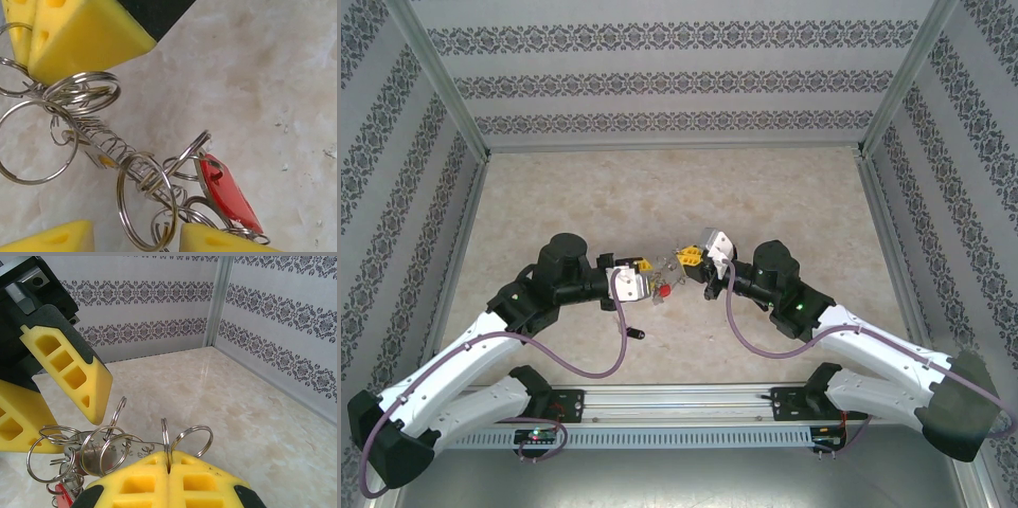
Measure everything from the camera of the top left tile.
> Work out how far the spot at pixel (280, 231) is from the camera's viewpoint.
approx. 31.0 centimetres
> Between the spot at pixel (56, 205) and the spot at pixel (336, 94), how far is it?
approx. 33.4 centimetres
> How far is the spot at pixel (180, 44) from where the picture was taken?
approx. 47.0 centimetres
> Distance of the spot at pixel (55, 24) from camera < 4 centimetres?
no
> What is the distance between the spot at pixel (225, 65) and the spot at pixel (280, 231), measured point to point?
approx. 19.6 centimetres
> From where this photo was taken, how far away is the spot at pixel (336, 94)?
approx. 34.5 centimetres
